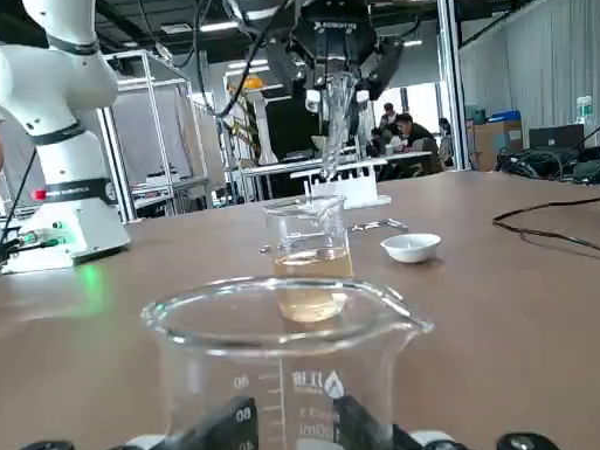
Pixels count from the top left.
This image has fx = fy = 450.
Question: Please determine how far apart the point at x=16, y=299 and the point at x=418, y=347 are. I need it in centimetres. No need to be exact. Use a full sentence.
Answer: The distance from the point at x=16, y=299 to the point at x=418, y=347 is 59 centimetres.

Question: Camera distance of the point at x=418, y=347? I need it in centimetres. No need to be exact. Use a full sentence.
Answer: The point at x=418, y=347 appears at a camera distance of 31 centimetres.

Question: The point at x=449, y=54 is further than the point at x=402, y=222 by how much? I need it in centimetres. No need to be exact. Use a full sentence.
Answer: From the camera, the point at x=449, y=54 is more distant than the point at x=402, y=222 by 69 centimetres.

